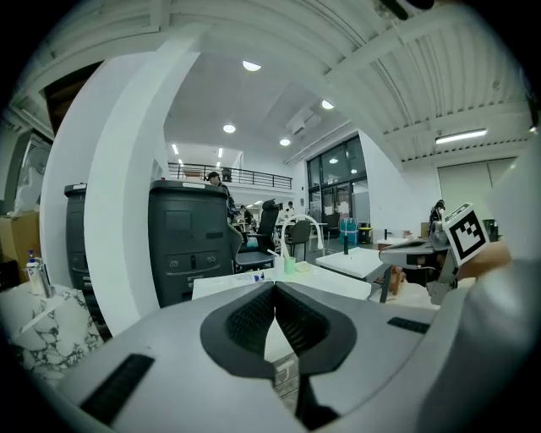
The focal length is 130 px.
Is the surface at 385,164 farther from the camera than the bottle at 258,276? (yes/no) Yes
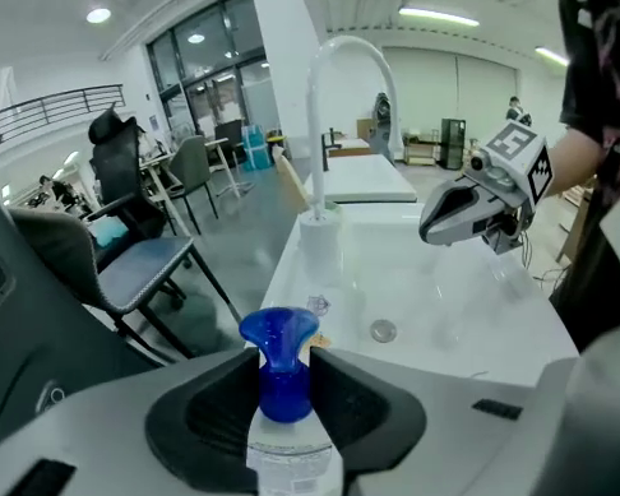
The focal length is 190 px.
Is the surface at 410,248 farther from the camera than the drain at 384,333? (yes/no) Yes
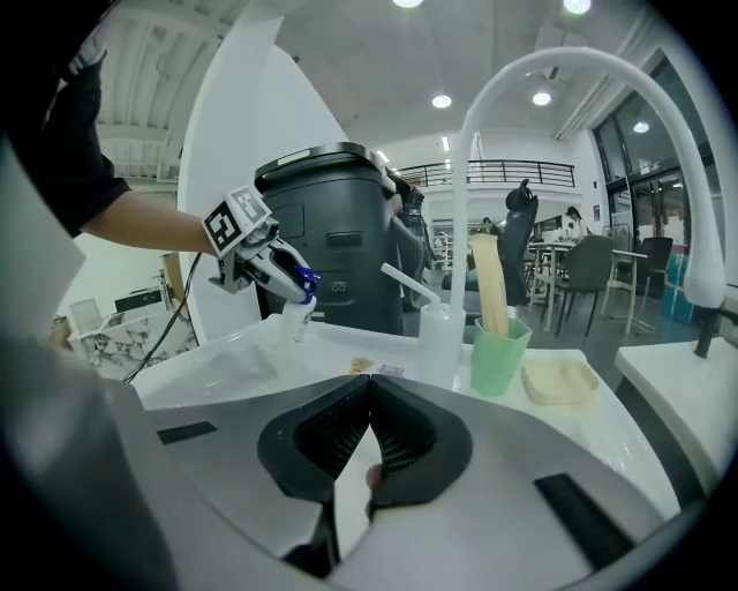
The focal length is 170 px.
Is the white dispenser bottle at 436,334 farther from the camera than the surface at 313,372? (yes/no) No
